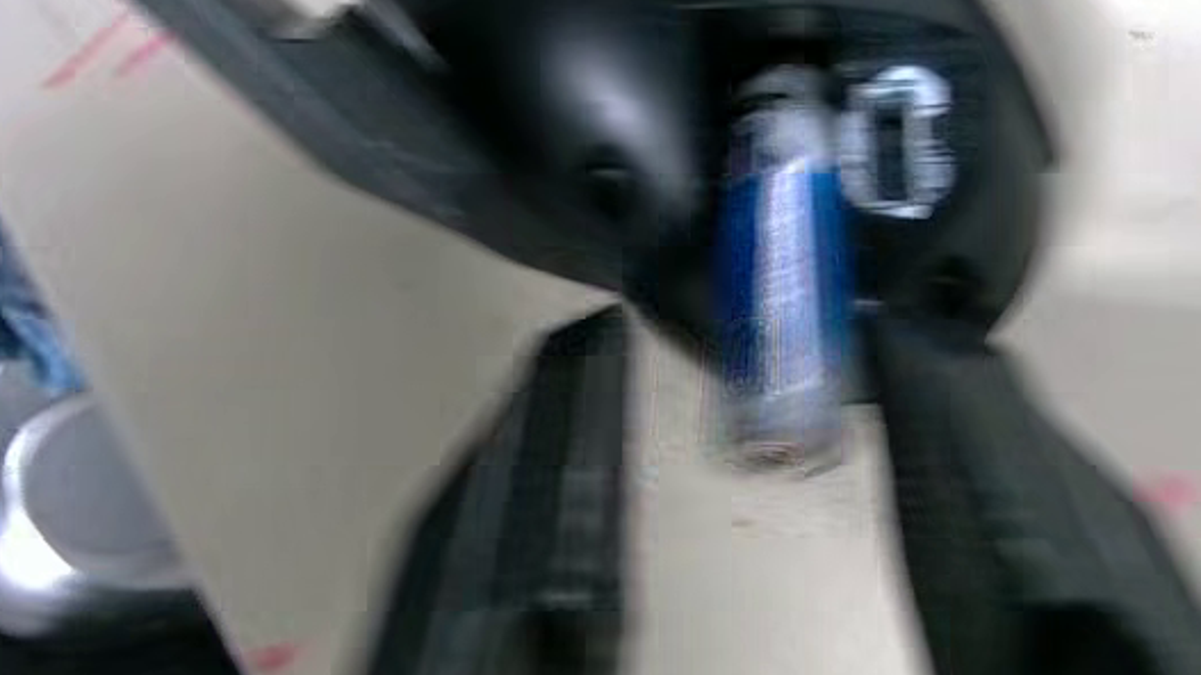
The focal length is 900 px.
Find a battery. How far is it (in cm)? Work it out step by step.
Position in the image: (782, 258)
Endpoints: (716, 266), (851, 266)
Size in the image = 851 - 716 = 135 px
Real size ~ 1.5 cm
Distance = focal length * real size / size in the image = 900 * 1.5 / 135 = 10.0 cm
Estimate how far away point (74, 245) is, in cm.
16.1
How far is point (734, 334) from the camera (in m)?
0.097
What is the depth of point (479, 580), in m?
0.062
